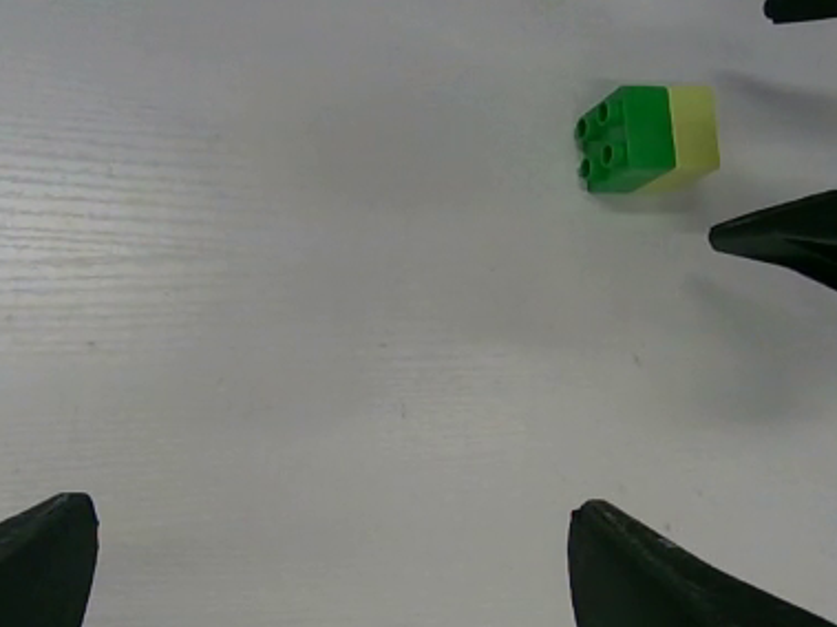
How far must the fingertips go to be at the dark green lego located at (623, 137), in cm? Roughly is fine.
Estimated at 23 centimeters.
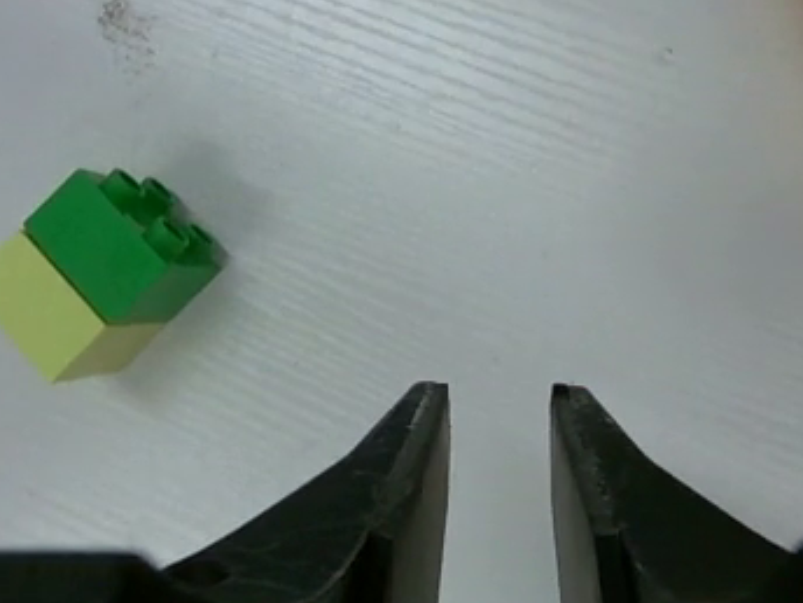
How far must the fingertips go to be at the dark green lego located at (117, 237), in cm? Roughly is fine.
Estimated at 11 centimeters.
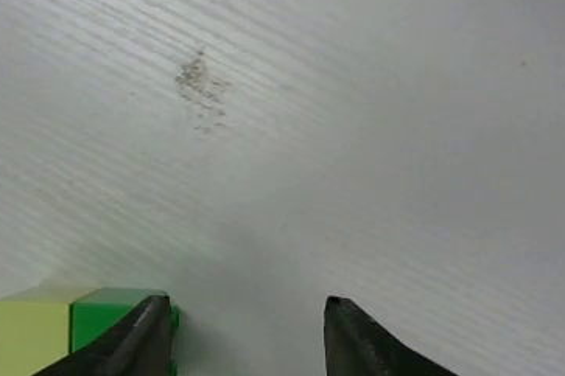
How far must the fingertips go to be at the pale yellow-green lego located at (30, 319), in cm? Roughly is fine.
Estimated at 5 centimeters.
